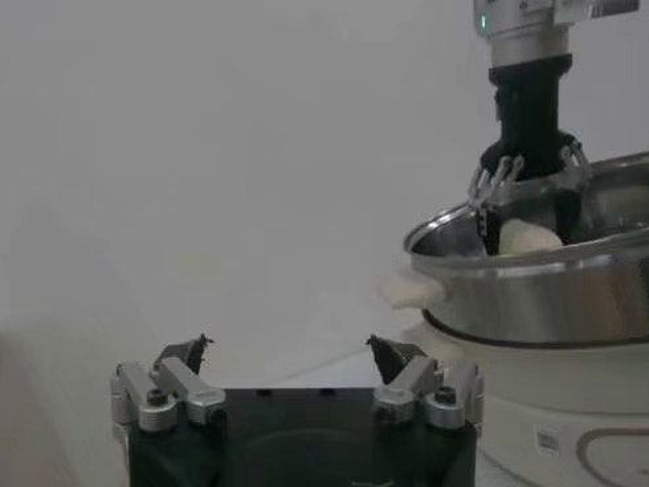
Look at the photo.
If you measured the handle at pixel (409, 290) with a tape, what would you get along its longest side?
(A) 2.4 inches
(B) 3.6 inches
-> (A)
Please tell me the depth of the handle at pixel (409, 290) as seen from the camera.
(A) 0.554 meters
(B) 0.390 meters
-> (B)
